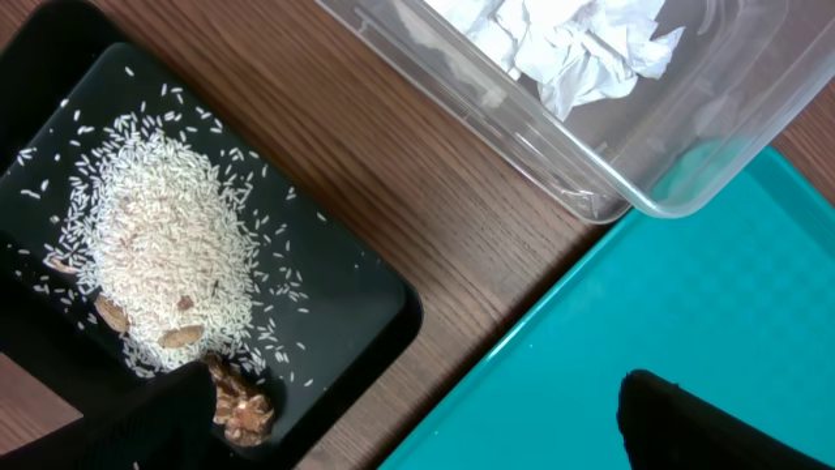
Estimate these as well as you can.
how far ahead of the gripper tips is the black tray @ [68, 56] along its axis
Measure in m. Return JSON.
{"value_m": 0.201}

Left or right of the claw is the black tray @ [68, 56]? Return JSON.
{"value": "left"}

